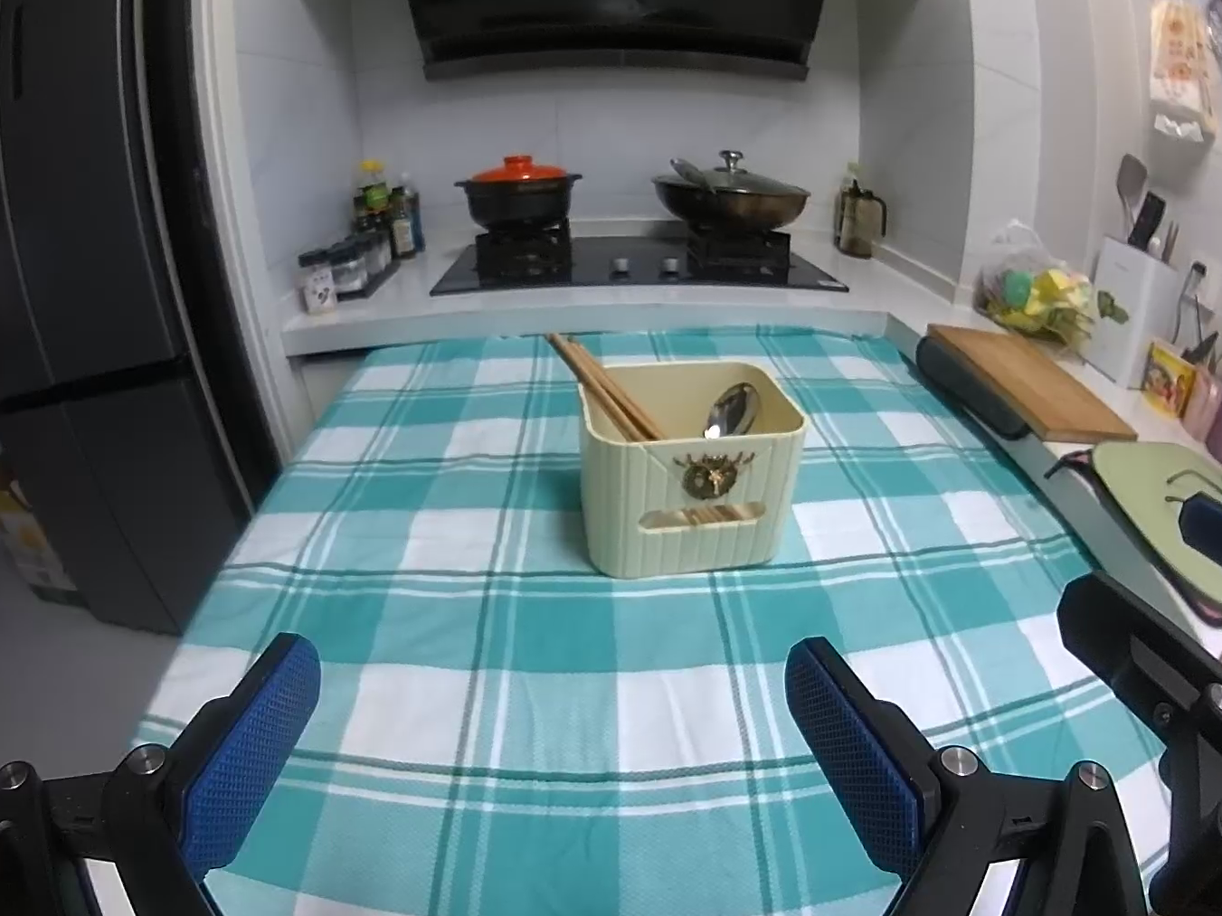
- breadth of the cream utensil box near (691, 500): 15.5 cm.
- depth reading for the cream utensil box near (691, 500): 38.3 cm.
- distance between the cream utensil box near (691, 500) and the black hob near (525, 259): 75.9 cm.
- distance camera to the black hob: 99.3 cm.
